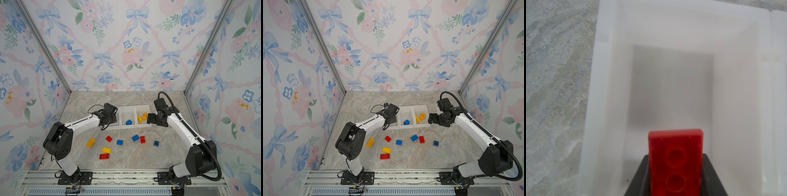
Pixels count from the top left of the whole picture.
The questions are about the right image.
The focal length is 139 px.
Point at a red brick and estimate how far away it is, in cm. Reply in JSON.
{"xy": [675, 149], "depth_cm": 7.3}
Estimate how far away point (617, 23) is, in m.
0.09
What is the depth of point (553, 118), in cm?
14.5
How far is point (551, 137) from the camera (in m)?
0.14
